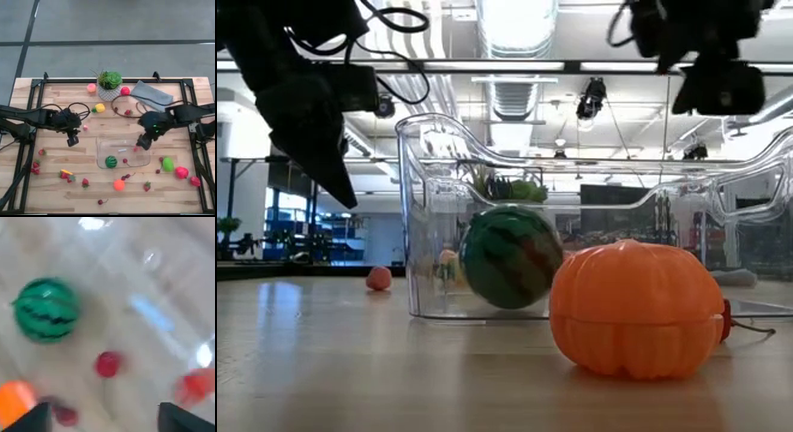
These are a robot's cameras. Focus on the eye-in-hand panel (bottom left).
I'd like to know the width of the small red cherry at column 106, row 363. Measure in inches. 0.9
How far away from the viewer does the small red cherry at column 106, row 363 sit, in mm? 280
